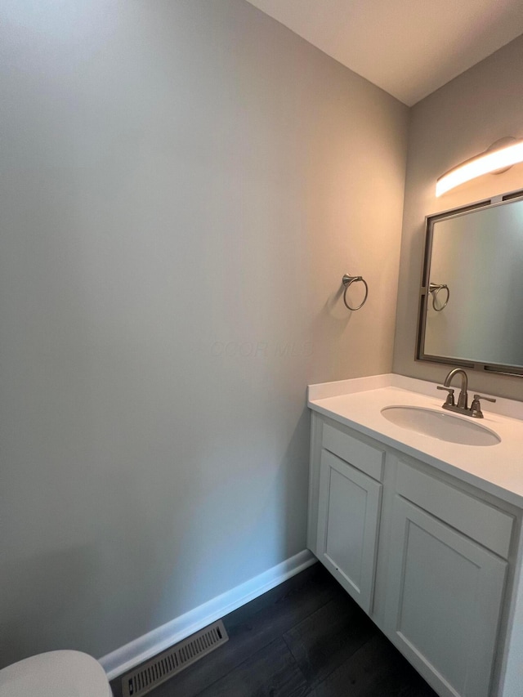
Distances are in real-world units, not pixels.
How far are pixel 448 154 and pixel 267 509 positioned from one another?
1940 millimetres

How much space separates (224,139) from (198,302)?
2.00 feet

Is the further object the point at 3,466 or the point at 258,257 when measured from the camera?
the point at 258,257

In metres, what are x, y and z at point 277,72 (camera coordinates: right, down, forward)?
(0.06, -1.10, 1.13)

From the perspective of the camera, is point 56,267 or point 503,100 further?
point 503,100

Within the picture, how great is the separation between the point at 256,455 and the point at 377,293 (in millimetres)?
1086

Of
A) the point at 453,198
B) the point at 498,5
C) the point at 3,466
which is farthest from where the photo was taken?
the point at 453,198

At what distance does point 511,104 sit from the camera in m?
1.16

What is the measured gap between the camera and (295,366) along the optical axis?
1.34 meters

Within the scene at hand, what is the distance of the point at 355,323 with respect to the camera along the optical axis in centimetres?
153

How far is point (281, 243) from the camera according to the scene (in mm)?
1223

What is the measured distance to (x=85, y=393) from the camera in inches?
35.7

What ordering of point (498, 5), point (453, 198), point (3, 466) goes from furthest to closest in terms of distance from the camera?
1. point (453, 198)
2. point (498, 5)
3. point (3, 466)

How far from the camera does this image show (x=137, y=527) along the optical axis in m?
1.04

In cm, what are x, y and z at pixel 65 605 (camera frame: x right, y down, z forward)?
(-65, 86, 95)

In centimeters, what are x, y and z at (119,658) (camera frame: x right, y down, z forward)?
(-53, 116, 106)

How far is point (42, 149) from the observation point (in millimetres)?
787

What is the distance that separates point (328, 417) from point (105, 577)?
3.41ft

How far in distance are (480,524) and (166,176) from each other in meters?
1.43

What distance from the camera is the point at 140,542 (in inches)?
41.4

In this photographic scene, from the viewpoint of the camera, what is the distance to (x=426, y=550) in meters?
0.94

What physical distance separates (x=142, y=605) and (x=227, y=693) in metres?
0.42

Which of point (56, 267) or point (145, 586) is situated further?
point (145, 586)
